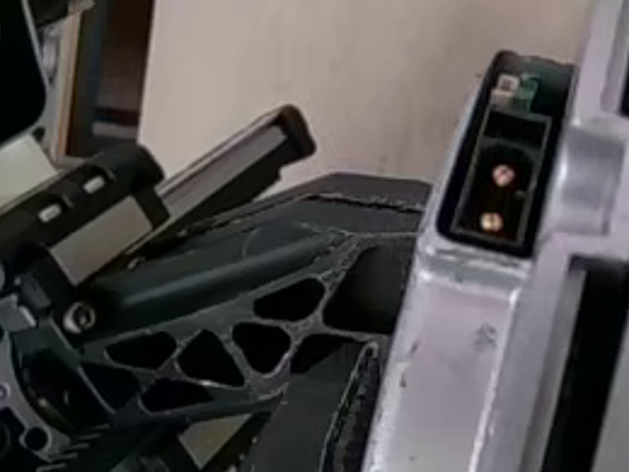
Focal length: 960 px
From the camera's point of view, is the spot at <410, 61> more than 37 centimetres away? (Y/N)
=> N
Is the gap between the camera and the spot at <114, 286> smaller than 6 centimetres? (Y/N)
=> N
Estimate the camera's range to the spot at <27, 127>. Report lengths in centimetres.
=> 16.9
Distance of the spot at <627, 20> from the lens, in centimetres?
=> 7.0
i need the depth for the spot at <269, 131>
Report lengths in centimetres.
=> 17.9
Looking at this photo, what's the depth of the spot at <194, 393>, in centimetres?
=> 13.8
